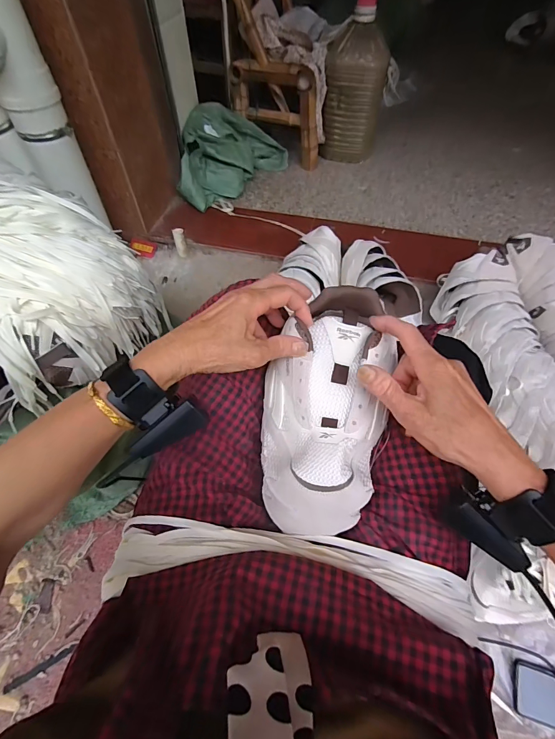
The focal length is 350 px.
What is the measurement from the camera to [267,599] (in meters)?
0.27

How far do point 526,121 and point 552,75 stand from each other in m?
0.60

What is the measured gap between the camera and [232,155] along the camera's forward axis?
1.16m

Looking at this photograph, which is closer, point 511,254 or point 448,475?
point 448,475

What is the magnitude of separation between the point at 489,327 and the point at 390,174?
76.9 cm

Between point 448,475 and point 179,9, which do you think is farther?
point 179,9

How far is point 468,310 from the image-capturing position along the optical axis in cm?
77.4

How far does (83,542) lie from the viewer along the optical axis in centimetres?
72.5

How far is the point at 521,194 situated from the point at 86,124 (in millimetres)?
1290

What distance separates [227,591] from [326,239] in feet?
2.50

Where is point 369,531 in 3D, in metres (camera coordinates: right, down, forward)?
(0.093, 0.163, 0.355)

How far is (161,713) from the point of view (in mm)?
176

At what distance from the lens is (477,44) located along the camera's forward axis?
187.6 cm

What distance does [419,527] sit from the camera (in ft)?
1.12

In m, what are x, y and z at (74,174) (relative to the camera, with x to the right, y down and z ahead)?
(-0.494, -0.474, 0.858)

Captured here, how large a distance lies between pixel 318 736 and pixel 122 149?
1119 millimetres

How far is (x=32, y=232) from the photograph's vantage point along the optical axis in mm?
443

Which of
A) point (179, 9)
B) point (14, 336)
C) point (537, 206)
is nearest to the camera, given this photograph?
point (14, 336)

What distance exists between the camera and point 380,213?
1113mm

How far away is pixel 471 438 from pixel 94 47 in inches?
40.46

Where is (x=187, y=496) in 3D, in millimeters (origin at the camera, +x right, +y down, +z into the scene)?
(-96, 136, 375)

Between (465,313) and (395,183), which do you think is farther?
(395,183)

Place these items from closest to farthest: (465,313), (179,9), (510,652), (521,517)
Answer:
1. (521,517)
2. (510,652)
3. (465,313)
4. (179,9)
